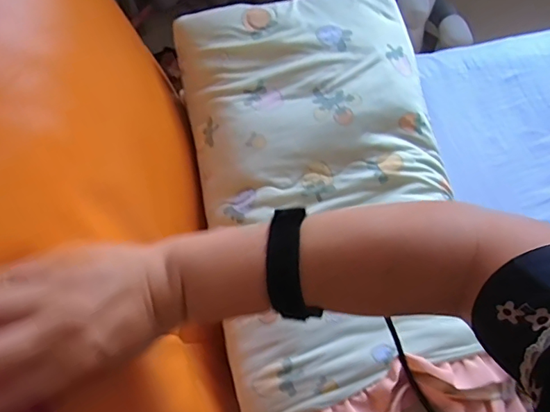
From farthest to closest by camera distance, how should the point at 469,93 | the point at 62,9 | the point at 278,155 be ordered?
the point at 469,93, the point at 278,155, the point at 62,9

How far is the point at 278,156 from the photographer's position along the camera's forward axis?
520mm

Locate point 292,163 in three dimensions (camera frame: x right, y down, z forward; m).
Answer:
(0.020, -0.043, 0.519)

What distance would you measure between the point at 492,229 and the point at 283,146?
279mm

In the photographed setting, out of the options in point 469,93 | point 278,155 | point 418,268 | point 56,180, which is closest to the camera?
point 418,268

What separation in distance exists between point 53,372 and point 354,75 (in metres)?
0.411

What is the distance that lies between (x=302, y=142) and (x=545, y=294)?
32.6cm

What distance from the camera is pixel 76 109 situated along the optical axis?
41.3cm

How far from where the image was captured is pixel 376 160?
0.528 m

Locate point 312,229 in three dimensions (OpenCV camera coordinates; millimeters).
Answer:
(26, 16, 314)

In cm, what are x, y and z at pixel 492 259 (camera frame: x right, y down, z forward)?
(12.6, 3.1, 26.8)

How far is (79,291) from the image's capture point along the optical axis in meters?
0.301

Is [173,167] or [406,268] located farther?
[173,167]

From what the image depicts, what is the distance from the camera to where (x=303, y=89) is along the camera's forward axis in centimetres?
54.3

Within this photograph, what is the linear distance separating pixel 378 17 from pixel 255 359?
41.6 cm

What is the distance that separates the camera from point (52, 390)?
299 mm

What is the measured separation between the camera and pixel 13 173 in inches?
13.76

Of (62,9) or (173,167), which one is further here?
(173,167)

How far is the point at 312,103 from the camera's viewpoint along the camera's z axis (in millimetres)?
535

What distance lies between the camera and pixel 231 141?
53.9 centimetres

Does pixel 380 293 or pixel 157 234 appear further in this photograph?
pixel 157 234

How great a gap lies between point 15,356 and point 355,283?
19.7cm

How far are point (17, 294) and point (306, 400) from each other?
0.836ft
